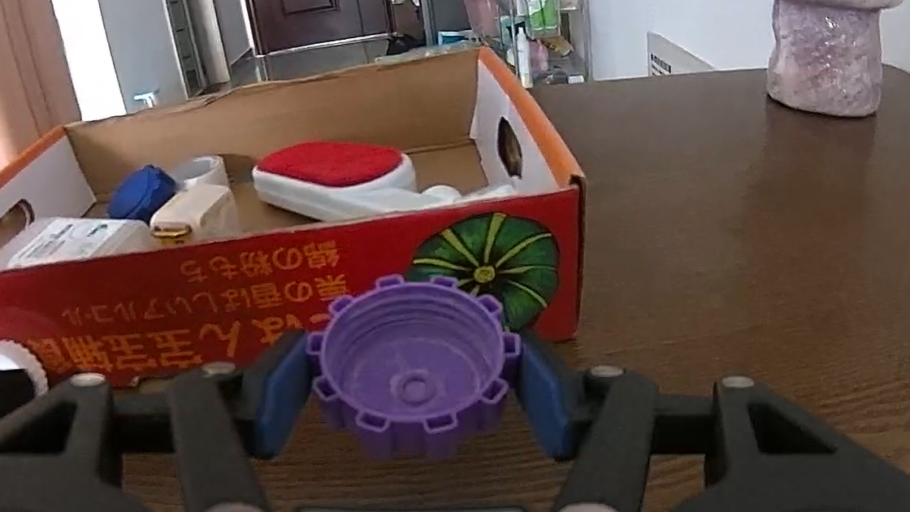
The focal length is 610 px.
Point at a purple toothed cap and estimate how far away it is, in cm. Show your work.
Position in the image: (413, 363)
Edge pixels: (314, 364), (514, 370)
Apparent span = √((514 - 314)² + (370 - 364)²) = 200 px
Real span ≈ 4.5 cm
Depth = focal length × real span / apparent span = 610 × 4.5 / 200 = 13.7 cm
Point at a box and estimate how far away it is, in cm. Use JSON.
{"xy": [128, 318], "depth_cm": 22.2}
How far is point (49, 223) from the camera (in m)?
0.309
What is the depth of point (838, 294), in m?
0.230
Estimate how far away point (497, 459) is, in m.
0.193
